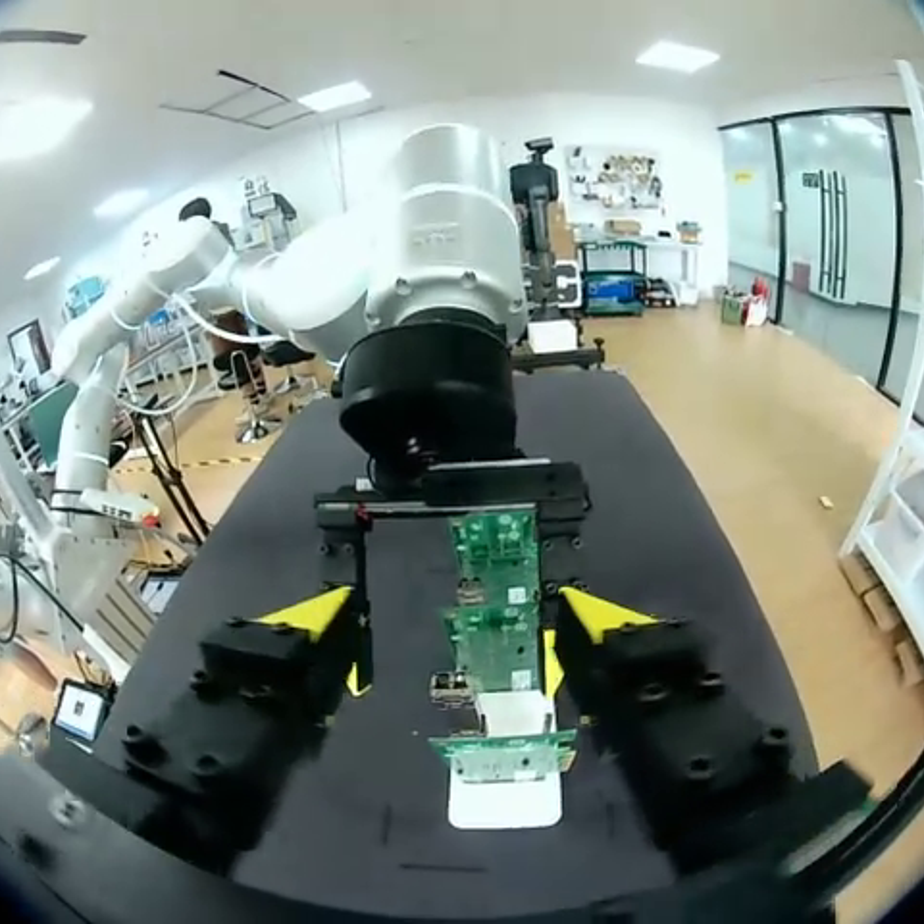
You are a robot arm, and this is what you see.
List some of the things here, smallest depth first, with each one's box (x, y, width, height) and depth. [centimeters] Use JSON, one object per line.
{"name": "green circuit board", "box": [429, 730, 147, 52], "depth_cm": 15.7}
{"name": "green circuit board", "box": [443, 510, 98, 183], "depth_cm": 21.6}
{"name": "black tripod", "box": [133, 397, 79, 150], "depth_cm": 133.0}
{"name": "tool pegboard", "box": [564, 146, 100, 66], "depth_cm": 317.8}
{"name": "blue storage bin", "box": [587, 279, 48, 21], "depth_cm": 349.5}

